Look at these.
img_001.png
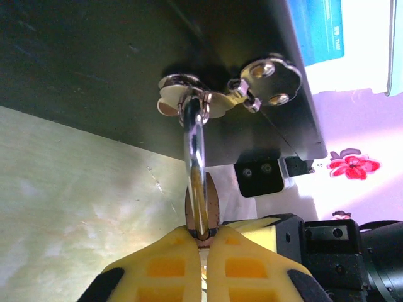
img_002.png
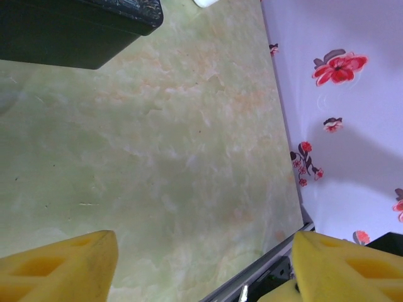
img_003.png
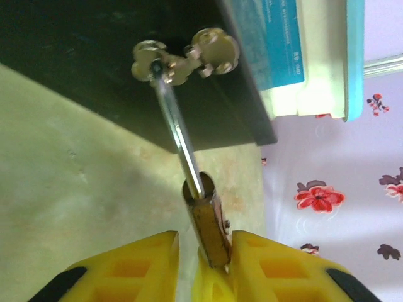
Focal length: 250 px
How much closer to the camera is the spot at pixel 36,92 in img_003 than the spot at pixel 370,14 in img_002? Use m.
0.458 meters
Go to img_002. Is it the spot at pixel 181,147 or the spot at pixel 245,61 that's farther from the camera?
the spot at pixel 245,61
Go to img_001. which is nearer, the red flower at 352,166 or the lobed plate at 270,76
the lobed plate
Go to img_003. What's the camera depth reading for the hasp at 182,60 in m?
approximately 0.080 meters
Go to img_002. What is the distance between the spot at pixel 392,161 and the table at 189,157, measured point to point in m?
approximately 0.492 meters
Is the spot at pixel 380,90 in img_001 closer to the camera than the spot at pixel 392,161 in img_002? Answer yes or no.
yes
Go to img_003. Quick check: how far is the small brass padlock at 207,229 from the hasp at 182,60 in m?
approximately 0.057 meters
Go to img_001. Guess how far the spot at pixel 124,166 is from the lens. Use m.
approximately 0.125 meters
